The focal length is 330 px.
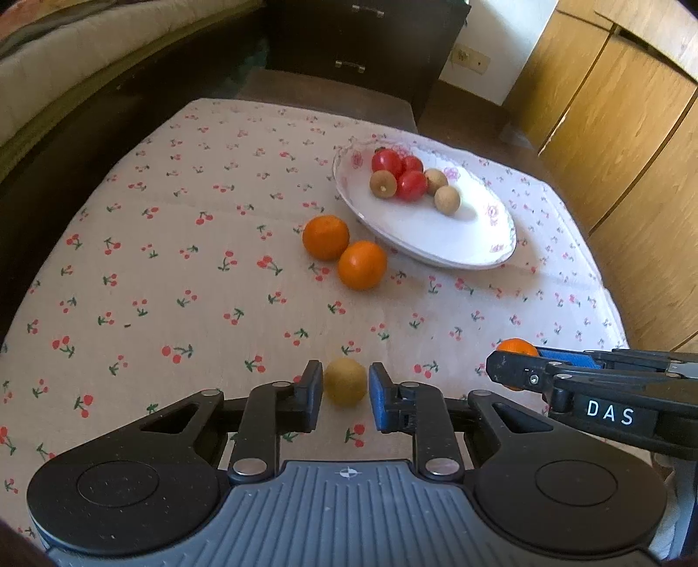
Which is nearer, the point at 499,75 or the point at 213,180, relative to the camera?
the point at 213,180

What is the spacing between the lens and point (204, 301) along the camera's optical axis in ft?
0.634

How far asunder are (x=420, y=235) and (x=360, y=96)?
0.330m

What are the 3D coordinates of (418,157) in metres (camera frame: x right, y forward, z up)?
(0.078, 0.335, 0.154)

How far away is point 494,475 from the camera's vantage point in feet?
0.175

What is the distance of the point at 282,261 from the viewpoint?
0.230m

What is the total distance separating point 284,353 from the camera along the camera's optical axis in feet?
0.625

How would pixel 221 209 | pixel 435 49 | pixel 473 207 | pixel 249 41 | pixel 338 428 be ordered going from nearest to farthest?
pixel 338 428, pixel 221 209, pixel 473 207, pixel 249 41, pixel 435 49

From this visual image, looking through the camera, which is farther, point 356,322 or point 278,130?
point 278,130

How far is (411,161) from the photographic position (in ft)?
1.004

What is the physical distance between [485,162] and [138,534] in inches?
19.86

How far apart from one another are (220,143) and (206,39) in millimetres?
312

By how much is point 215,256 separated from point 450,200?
215 mm

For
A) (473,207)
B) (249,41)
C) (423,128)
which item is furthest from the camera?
(423,128)

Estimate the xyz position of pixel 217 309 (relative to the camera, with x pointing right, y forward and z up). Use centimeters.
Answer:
(-8.2, 19.3, -0.9)

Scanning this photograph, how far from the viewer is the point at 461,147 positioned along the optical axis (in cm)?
103.3

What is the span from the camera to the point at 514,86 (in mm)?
1081

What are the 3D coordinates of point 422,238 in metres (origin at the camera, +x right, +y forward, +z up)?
(0.064, 0.275, 0.049)

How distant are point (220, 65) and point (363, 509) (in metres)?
0.726

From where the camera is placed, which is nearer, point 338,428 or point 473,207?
point 338,428

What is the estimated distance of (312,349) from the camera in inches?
7.75

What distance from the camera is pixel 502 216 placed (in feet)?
0.976

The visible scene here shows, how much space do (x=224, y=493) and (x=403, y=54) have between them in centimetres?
105.8
